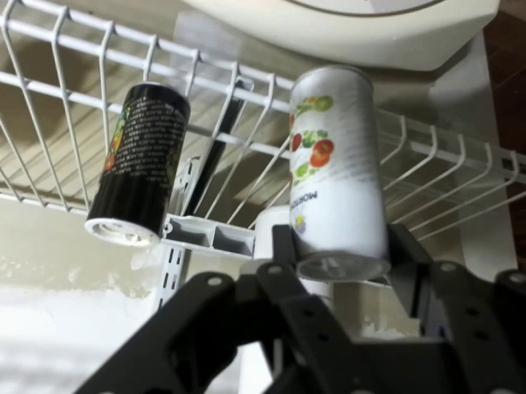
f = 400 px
What's the depth of the black can in this frame in m? Number only.
Answer: 0.224
How long is the small white container physically in m? Number only.
Answer: 0.097
I'm curious how wide the small white container is. (Unit: m) Number only.
Answer: 0.036
At what distance from the camera does the small white container appear in m? Number only.
Answer: 0.163
open gripper how much for the black can in m? Number only.
Answer: 0.039
